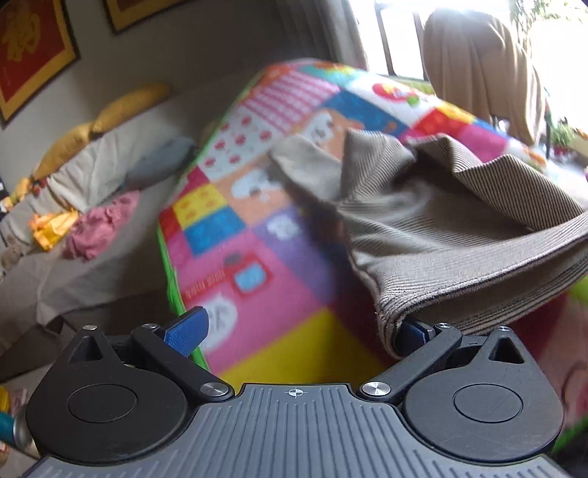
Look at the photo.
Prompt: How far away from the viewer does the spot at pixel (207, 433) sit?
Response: 46 millimetres

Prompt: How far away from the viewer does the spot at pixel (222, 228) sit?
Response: 435 millimetres

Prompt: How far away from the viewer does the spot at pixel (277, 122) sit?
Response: 585 millimetres

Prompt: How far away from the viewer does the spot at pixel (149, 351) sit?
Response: 76 millimetres

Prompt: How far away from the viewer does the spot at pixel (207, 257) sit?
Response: 394 millimetres

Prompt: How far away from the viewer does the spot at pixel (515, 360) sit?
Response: 64 millimetres

